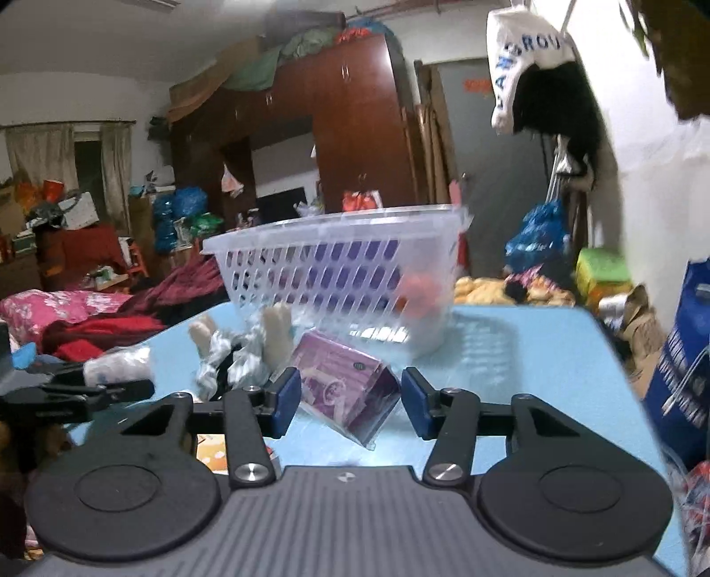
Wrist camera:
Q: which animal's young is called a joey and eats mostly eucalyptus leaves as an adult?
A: koala
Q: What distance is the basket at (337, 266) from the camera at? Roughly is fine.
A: Estimated at 0.3 metres.
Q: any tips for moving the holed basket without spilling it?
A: Hold it by opposite sides and keep it level while lifting.
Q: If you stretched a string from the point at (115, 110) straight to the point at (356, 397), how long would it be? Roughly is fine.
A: 4.5 metres
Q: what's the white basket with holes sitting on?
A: a blue tabletop
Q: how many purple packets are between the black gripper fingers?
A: There is one purple packet.
